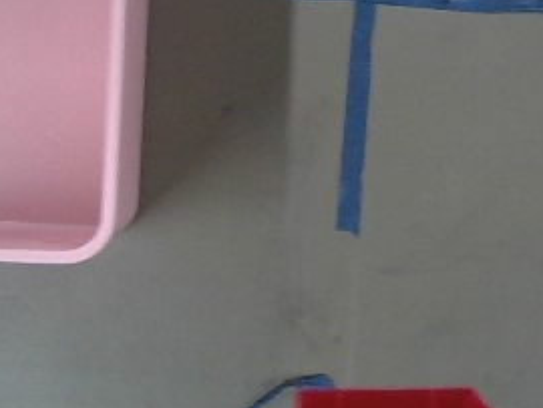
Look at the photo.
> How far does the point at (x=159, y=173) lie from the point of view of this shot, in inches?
Roughly 15.7 inches from the viewpoint.
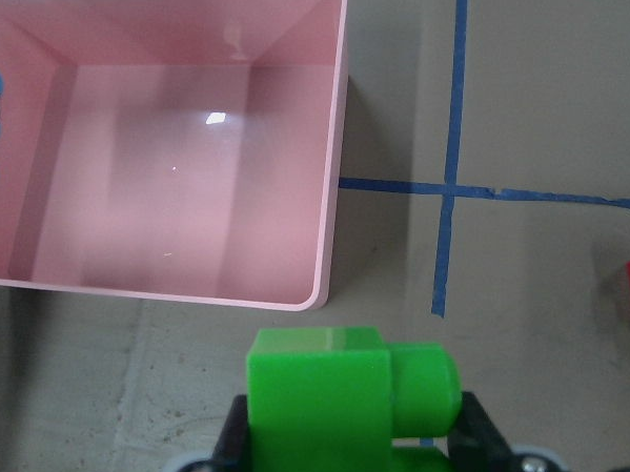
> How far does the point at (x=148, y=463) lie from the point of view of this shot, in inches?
Roughly 15.7 inches from the viewpoint.
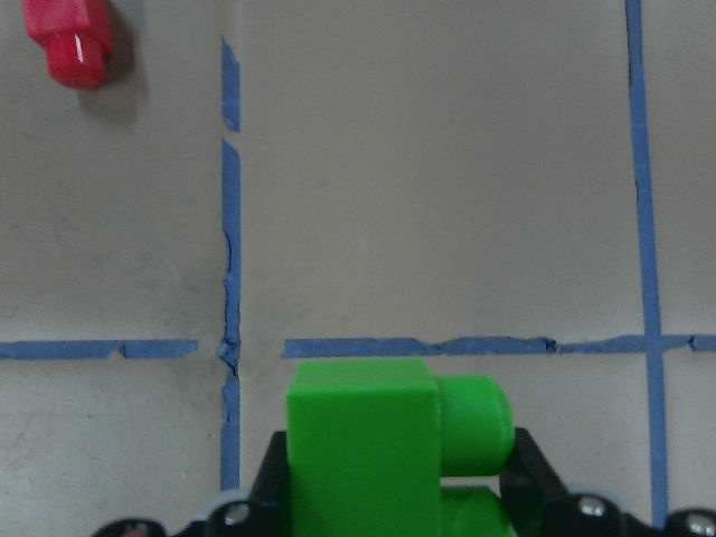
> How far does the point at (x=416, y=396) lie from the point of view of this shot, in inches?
Roughly 5.1 inches from the viewpoint.
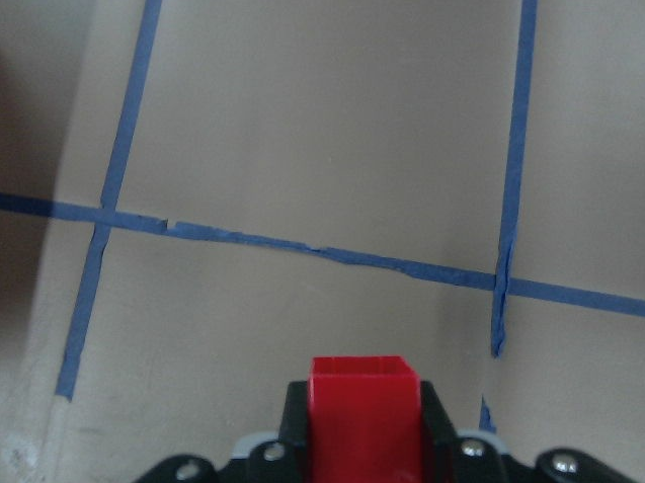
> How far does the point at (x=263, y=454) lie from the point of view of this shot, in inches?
Roughly 4.4 inches from the viewpoint.
